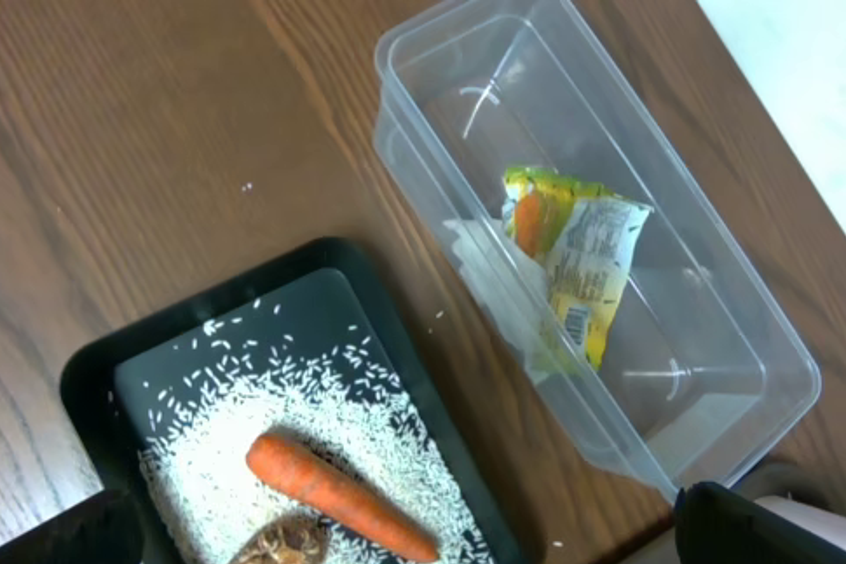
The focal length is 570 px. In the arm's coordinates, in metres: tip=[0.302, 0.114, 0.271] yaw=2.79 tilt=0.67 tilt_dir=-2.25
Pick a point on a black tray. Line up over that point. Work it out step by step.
Black tray: pixel (140, 346)
Going straight down, the gripper lands at: (300, 439)
Offset right in the image ≈ -0.099 m
Offset up in the image ≈ 0.055 m
Image right, in the arm's axes = (cos(yaw), sin(yaw)) = (cos(2.79), sin(2.79)) = (-0.939, 0.344)
Image up, in the arm's axes = (-sin(yaw), cos(yaw)) = (-0.344, -0.939)
Move = offset right · image right + offset up · image up = -0.099 · (-0.939, 0.344) + 0.055 · (-0.344, -0.939) = (0.074, -0.086) m
Goal = tip + move = (0.302, 0.114) + (0.074, -0.086) = (0.376, 0.028) m
Distance to move = √(0.074² + (-0.086)²) = 0.113 m
Lined up to begin with (within 0.02 m)? 0.113 ≥ 0.02, so no
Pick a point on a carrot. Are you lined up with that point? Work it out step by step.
Carrot: pixel (285, 463)
Going straight down, the gripper lands at: (300, 439)
Offset right in the image ≈ -0.010 m
Offset up in the image ≈ -0.013 m
Image right, in the arm's axes = (cos(yaw), sin(yaw)) = (cos(2.79), sin(2.79)) = (-0.939, 0.344)
Image up, in the arm's axes = (-sin(yaw), cos(yaw)) = (-0.344, -0.939)
Move = offset right · image right + offset up · image up = -0.010 · (-0.939, 0.344) + (-0.013) · (-0.344, -0.939) = (0.014, 0.009) m
Goal = tip + move = (0.302, 0.114) + (0.014, 0.009) = (0.316, 0.123) m
Distance to move = √(0.014² + 0.009²) = 0.017 m
Lined up (within 0.02 m)? 0.017 < 0.02, so yes
